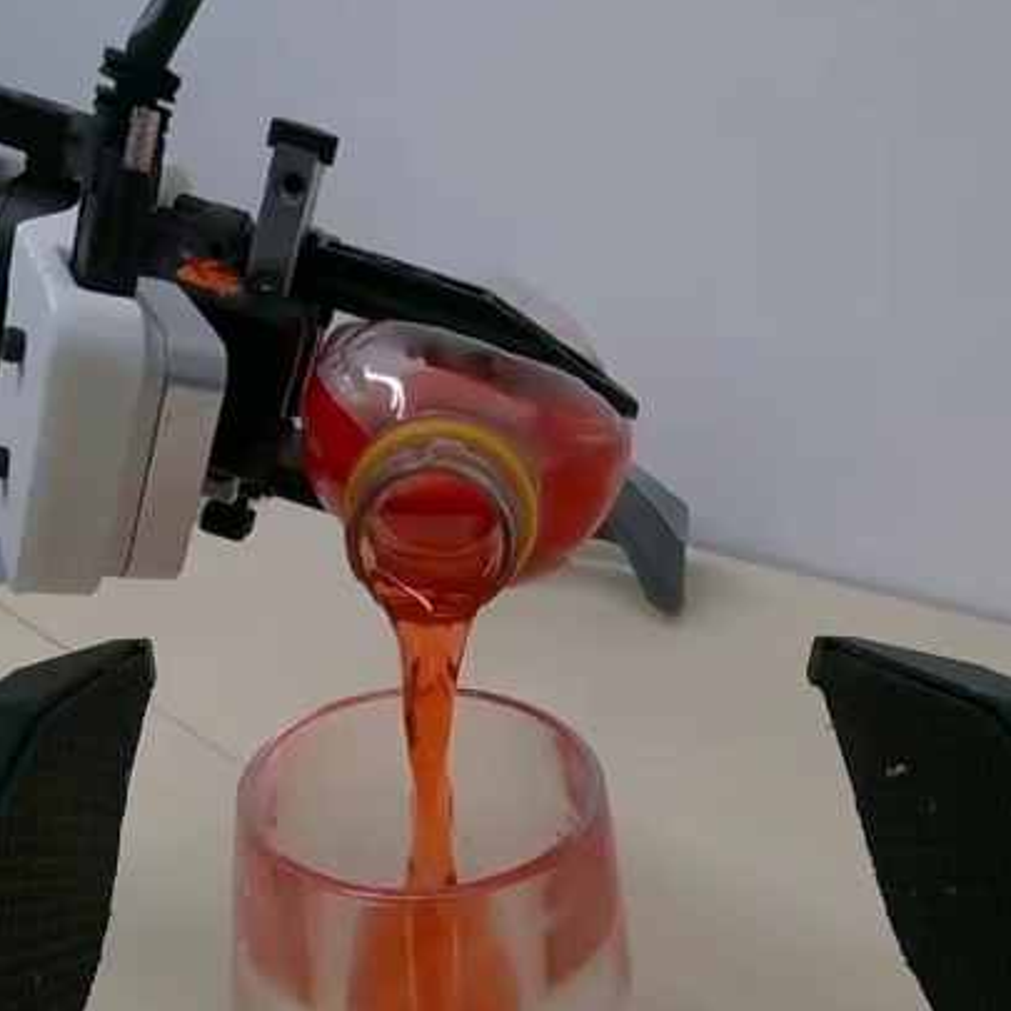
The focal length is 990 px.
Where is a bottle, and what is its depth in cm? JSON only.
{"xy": [465, 463], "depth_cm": 15.7}
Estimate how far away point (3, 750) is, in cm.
7.0
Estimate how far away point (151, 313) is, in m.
0.159
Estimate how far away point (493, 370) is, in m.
0.175
